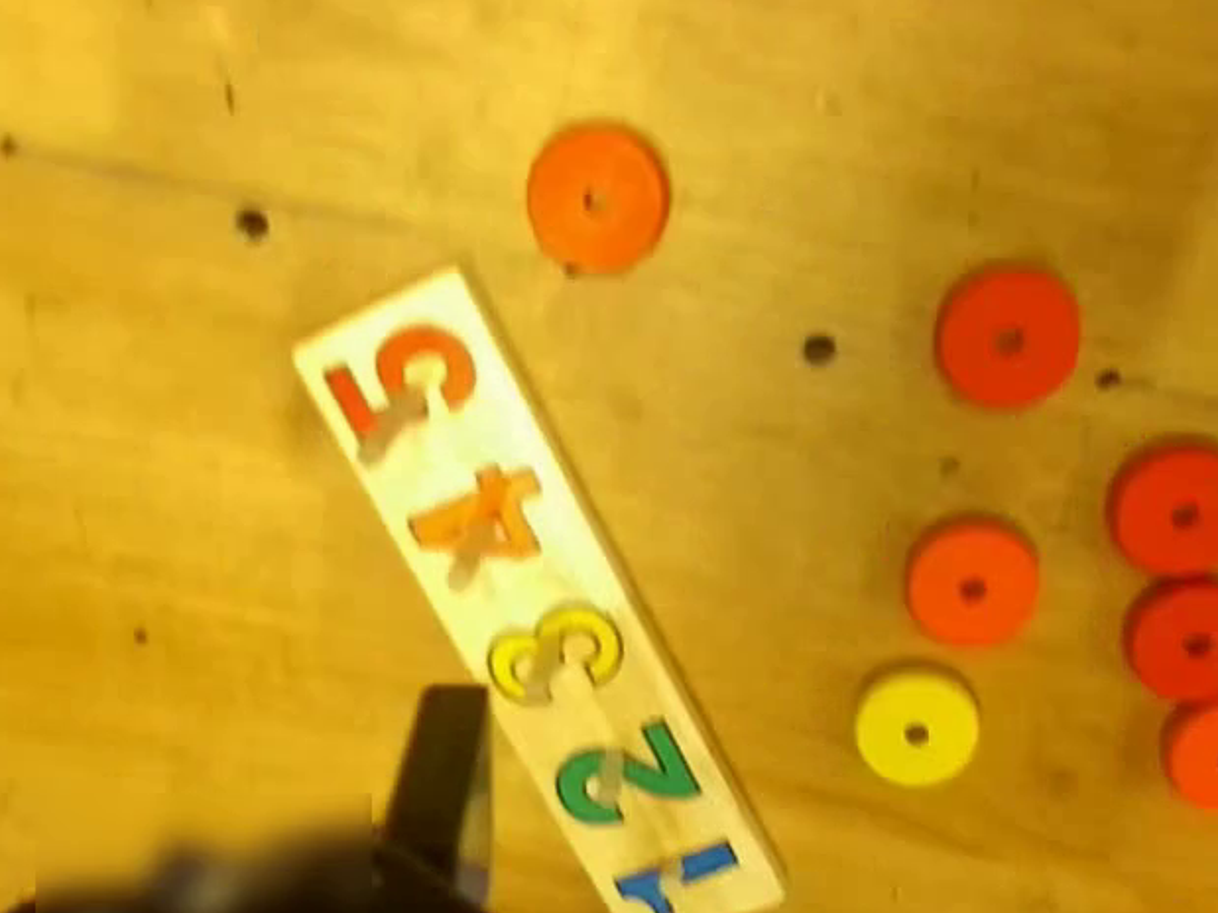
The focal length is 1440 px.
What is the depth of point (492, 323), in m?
0.40
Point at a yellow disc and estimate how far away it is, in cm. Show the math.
Location: (915, 730)
Opposite edges: (854, 726), (978, 726)
Size in pixels = 978 - 854 = 124 px
Actual size ≈ 3.6 cm
Distance = focal length · actual size / size in pixels = 1440 · 3.6 / 124 = 41.8 cm
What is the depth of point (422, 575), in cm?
42.2
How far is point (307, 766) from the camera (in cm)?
46.4
